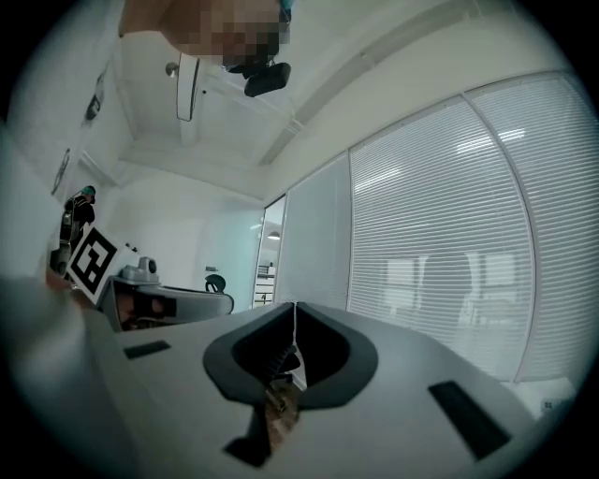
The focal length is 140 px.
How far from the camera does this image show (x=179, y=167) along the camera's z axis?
1820mm

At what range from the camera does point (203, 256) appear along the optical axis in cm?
193.2

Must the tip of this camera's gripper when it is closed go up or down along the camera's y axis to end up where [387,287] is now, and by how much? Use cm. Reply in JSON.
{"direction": "down", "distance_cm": 25.9}

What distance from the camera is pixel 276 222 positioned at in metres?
2.889

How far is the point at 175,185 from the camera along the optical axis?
5.821 ft

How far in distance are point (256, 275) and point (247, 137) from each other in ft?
8.196

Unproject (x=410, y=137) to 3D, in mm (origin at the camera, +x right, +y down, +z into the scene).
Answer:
(776, -686, 722)

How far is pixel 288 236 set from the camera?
5.625ft

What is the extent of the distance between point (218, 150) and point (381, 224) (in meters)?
2.981

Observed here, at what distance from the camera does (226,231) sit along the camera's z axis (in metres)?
2.195

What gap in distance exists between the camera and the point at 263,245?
2691mm

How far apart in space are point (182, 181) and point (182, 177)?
0.091 meters

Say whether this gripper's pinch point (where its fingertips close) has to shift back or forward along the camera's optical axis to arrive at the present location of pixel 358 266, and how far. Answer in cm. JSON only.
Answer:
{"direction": "forward", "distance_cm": 80.0}

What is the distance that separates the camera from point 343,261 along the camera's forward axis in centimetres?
102.1

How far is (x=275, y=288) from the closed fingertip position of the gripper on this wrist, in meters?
1.732

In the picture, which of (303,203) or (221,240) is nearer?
(303,203)

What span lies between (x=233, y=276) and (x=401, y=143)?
2.658m

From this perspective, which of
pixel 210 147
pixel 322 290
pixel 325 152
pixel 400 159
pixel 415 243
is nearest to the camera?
pixel 415 243

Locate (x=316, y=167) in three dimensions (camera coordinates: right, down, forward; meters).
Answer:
(0.187, -0.749, 1.497)

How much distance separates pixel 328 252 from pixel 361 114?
1.390 meters

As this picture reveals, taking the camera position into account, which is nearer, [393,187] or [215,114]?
[393,187]

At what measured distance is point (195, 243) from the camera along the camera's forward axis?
1882 millimetres

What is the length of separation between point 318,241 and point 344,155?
2.848ft

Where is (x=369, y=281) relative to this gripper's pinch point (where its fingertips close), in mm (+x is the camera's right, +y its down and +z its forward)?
(446, 246, 715)

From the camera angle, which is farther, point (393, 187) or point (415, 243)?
point (393, 187)

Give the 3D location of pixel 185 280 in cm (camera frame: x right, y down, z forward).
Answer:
(-171.3, 68.9, 171.8)

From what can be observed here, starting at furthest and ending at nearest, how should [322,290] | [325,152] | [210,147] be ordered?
[210,147] → [325,152] → [322,290]
